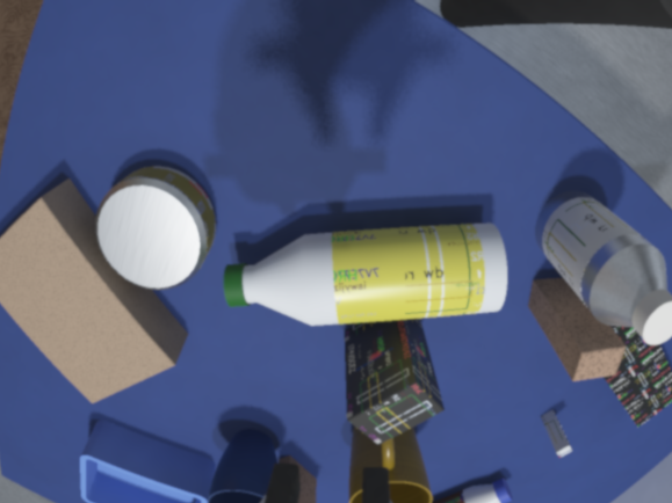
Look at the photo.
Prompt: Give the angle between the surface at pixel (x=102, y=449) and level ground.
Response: roughly 90°

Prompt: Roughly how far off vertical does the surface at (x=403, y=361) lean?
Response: roughly 0°

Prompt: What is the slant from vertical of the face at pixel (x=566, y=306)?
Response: roughly 0°

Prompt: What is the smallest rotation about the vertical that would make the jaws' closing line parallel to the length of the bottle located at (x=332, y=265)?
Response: roughly 4°

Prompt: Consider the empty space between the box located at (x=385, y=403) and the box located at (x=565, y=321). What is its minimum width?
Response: roughly 9.3 centimetres

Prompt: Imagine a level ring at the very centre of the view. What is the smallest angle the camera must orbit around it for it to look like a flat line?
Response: roughly 63°

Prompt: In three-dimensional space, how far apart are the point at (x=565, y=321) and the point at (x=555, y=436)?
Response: roughly 17.8 centimetres

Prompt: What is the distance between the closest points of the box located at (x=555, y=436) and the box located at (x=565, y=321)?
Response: roughly 14.0 centimetres

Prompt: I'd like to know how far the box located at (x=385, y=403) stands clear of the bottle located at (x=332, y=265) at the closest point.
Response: roughly 0.6 centimetres

